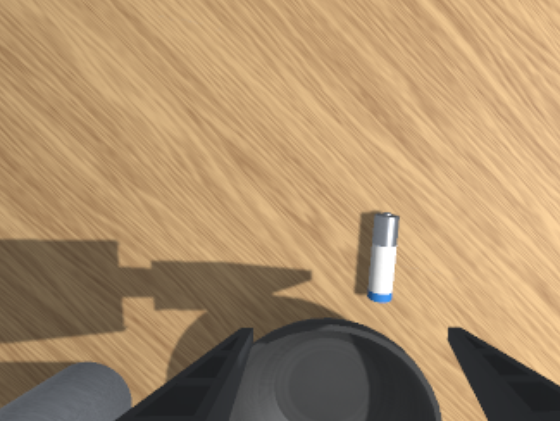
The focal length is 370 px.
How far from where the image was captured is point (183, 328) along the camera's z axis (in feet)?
0.804

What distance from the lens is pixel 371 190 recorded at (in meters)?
0.212

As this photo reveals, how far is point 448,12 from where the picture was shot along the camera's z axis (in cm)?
18.9

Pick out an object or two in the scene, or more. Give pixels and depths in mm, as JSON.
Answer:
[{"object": "battery", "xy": [383, 257], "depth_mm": 203}]

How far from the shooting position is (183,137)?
0.226 m

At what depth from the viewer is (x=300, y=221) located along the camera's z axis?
222mm

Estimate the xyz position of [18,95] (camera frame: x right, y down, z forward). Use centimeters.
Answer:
(-14.6, -6.7, 23.8)

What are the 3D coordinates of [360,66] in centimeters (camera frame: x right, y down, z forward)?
(4.7, -8.2, 20.2)

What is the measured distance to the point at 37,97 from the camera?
23.6 centimetres

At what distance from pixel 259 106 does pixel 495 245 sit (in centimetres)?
16.2

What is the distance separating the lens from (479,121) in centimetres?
19.5

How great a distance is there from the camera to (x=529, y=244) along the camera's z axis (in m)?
0.201
